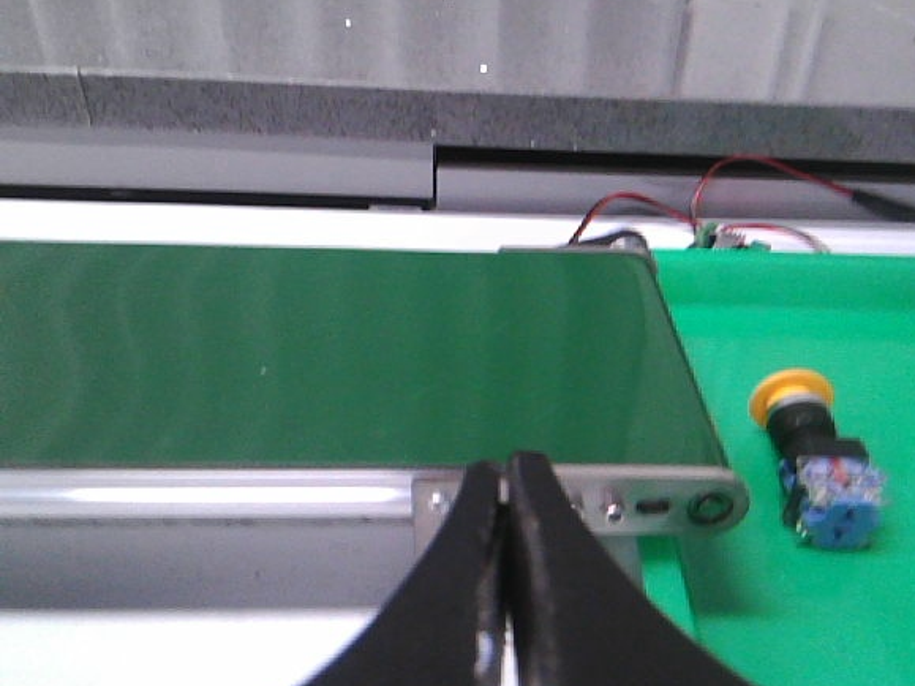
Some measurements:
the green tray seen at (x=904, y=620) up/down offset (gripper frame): 136 mm down
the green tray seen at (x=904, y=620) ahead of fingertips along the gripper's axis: 126 mm
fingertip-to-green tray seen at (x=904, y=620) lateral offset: 145 mm to the right
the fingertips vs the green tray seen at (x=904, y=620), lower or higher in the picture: higher
